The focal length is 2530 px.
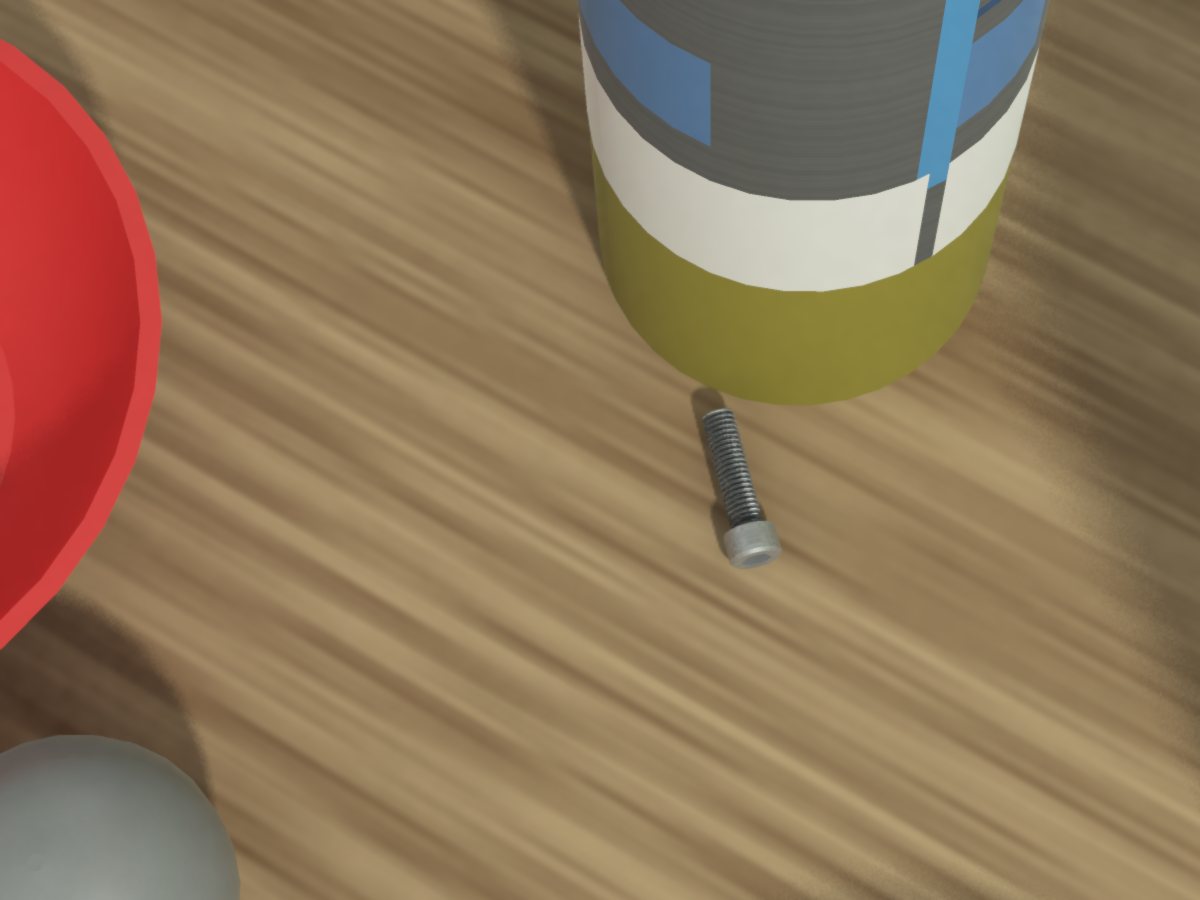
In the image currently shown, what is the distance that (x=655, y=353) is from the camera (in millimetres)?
382

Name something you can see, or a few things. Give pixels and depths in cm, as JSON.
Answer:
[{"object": "bolt", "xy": [739, 495], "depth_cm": 36.6}]

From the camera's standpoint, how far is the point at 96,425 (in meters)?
0.361

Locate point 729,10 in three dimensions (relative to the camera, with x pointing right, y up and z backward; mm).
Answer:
(14, 48, -278)

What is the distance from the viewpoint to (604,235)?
0.372m

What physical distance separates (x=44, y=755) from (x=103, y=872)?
0.065 ft

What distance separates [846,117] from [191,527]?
12.9cm

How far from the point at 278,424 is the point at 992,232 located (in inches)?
4.31

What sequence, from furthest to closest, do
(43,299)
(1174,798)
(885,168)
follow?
(43,299)
(1174,798)
(885,168)

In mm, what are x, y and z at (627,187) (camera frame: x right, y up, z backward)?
(4, 35, -339)

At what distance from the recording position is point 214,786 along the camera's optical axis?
1.179 ft

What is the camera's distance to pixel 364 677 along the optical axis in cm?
36.4

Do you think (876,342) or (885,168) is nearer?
(885,168)

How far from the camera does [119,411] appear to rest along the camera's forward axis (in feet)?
1.158

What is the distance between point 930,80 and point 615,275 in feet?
0.301

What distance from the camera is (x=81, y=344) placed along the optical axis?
370 millimetres

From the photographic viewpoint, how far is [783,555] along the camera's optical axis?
0.369 m

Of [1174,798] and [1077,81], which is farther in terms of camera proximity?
[1077,81]
